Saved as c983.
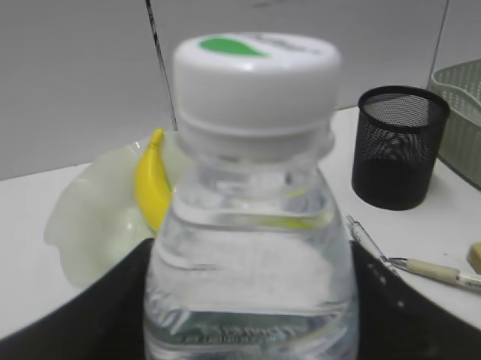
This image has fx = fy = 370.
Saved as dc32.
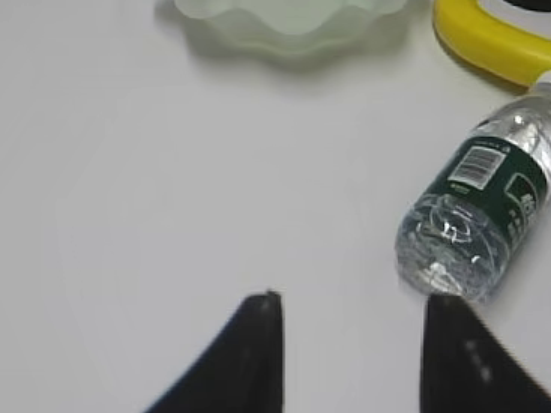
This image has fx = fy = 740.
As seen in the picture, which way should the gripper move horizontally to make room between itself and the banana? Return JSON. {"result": "left"}
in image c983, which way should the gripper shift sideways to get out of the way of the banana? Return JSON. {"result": "right"}
